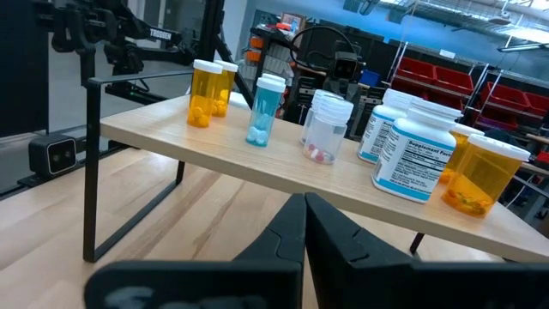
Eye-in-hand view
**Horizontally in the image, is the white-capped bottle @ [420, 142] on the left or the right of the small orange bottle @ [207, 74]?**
Right

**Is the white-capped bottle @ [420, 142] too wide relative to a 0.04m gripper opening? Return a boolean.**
True

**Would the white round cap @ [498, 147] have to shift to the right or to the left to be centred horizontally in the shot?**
Left

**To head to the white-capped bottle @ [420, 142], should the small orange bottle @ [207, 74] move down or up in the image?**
Down

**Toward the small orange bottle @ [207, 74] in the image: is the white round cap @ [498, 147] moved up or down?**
Up

